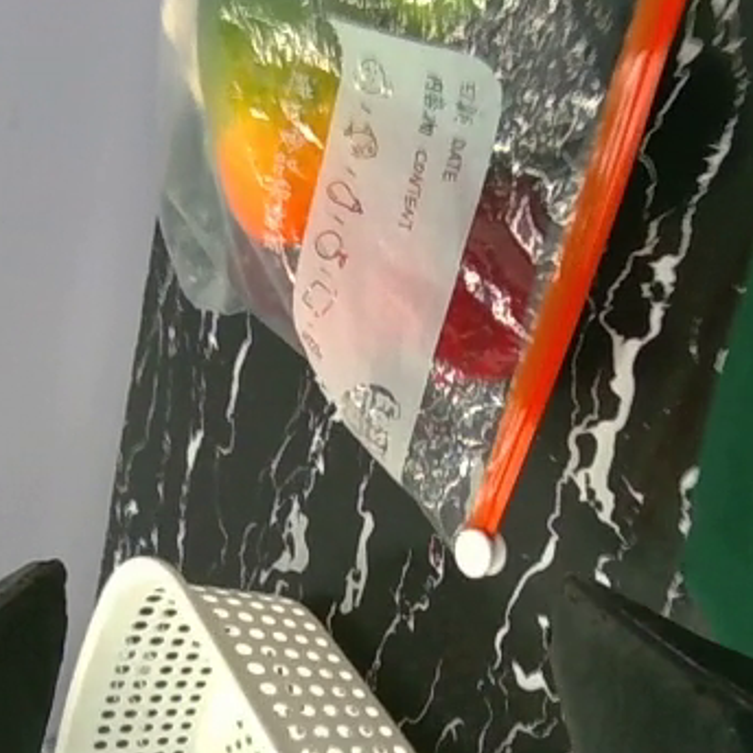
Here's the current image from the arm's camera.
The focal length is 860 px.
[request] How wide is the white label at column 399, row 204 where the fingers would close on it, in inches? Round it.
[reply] Approximately 2 inches.
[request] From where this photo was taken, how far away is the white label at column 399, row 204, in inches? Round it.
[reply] Approximately 11 inches.
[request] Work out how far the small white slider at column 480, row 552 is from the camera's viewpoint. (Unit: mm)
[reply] Approximately 279 millimeters.
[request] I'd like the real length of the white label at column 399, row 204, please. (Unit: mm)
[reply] Approximately 123 millimeters.
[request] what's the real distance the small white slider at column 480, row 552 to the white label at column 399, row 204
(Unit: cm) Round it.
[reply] Approximately 11 centimeters.
